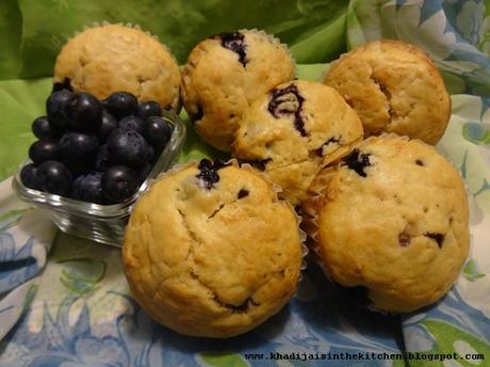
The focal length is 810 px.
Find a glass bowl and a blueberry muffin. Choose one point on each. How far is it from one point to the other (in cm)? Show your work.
Glass bowl: at (99, 213), depth ≈ 36.4 cm
Blueberry muffin: at (212, 250), depth ≈ 32.3 cm
Gap in the image plane ≈ 5.4 cm
Depth gap = 36.4 − 32.3 = 4.1 cm
Straight-line distance = √(gap in the image plane² + depth gap²) = √(5.4² + 4.1²) = 6.8 cm
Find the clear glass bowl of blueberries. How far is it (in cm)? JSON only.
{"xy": [96, 160], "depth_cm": 37.6}
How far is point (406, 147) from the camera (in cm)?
34.9
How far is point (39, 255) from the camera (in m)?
0.38
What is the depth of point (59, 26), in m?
0.47
